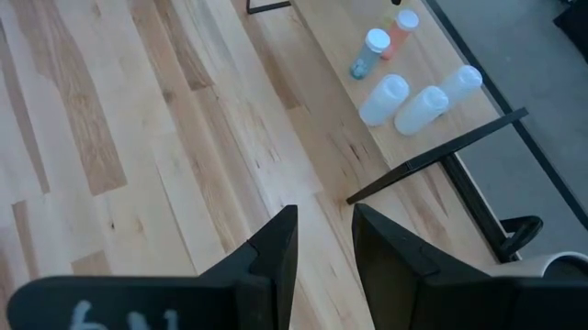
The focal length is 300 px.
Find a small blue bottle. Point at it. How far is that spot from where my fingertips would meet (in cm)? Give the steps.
Where the fingertips would meet: pixel (327, 217), depth ≈ 10.9 cm
Small blue bottle: pixel (377, 44), depth ≈ 32.4 cm
Ahead = object depth - fingertip depth = 32.4 - 10.9 = 21.5 cm
Right of the fingertips ≈ 7.6 cm
Down from the fingertips ≈ -15.2 cm
Straight-line distance = √(ahead² + right² + down²) = √(21.5² + 7.6² + (-15.2)²) = 27.4 cm
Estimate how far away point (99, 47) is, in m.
0.482
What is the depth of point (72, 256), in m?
0.378
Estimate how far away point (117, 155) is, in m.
0.431
